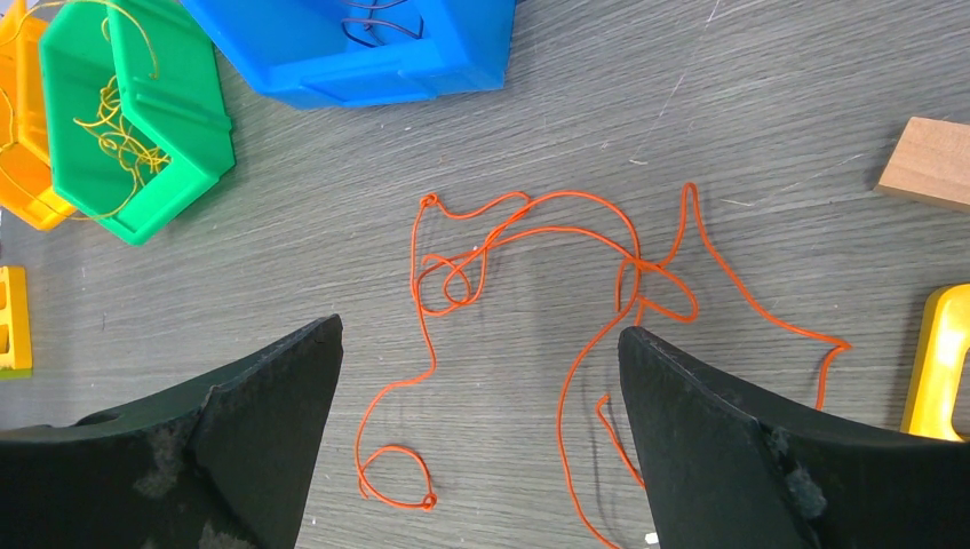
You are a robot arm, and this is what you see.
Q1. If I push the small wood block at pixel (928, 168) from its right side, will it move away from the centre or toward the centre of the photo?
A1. toward the centre

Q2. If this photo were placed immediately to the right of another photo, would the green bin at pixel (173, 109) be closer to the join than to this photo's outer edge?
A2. yes

